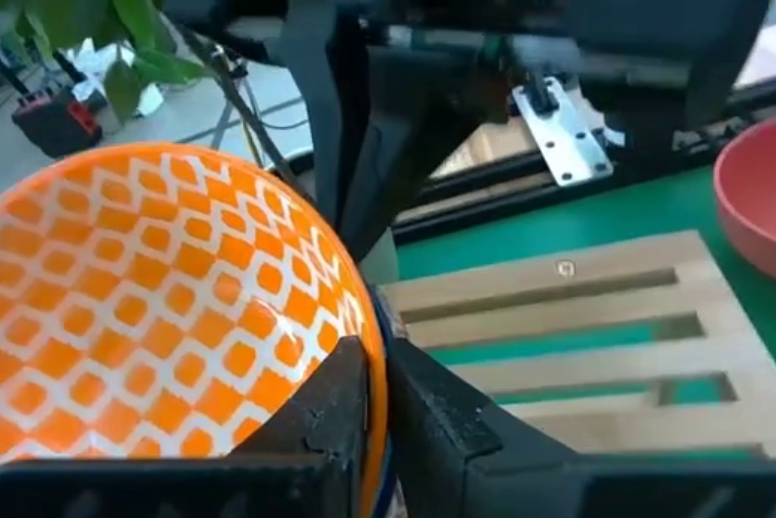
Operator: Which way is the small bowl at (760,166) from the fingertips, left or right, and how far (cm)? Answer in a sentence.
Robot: Relative to the jaws, the side-to-side position of the small bowl at (760,166) is 31.5 centimetres right.
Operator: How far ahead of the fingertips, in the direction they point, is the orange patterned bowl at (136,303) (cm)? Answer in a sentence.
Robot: The orange patterned bowl at (136,303) lies ahead of the gripper tips, along the gripper axis, by 5.2 centimetres.
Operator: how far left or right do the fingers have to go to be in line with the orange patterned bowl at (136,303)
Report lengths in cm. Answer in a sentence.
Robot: In the left-right direction, the orange patterned bowl at (136,303) is displaced from the claw by 7.6 centimetres left.
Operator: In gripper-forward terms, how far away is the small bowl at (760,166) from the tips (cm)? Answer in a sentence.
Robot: In the pointing direction, the distance still to close between the jaws and the small bowl at (760,166) is 27.4 centimetres.
